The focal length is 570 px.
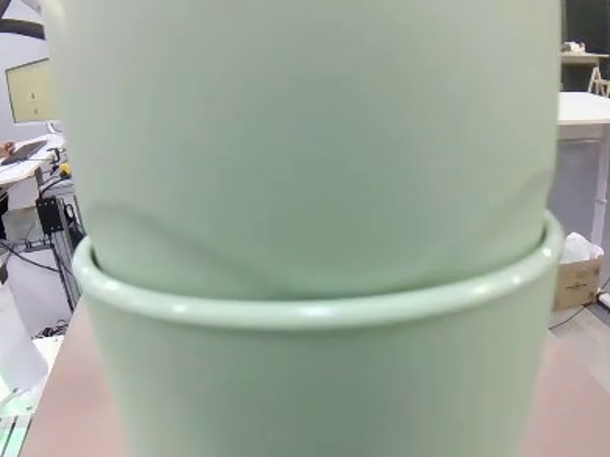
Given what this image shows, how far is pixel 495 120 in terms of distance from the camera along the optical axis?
0.198ft

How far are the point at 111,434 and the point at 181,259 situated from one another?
1.757 ft

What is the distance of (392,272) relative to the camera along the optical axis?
6.2 centimetres

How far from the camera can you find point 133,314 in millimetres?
66

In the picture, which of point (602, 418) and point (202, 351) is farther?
point (602, 418)

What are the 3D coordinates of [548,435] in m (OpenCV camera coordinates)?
(0.225, 0.185, 0.453)

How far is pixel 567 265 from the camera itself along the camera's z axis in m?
2.169

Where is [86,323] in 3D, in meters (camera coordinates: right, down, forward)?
(-0.313, 0.132, 0.749)

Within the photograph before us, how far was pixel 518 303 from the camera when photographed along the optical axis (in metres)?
0.067

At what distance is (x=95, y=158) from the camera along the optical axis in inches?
2.57

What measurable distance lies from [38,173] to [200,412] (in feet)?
8.698

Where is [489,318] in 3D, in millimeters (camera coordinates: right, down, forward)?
(22, 11, 65)

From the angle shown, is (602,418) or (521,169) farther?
(602,418)

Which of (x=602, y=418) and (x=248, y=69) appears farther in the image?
(x=602, y=418)

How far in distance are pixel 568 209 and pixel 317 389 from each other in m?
3.493

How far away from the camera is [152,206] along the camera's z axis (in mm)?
63

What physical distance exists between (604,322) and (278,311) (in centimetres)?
249.9

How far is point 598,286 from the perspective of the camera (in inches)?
87.41

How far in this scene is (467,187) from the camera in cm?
6.1

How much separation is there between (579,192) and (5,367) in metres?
3.520

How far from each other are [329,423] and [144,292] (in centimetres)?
2.8
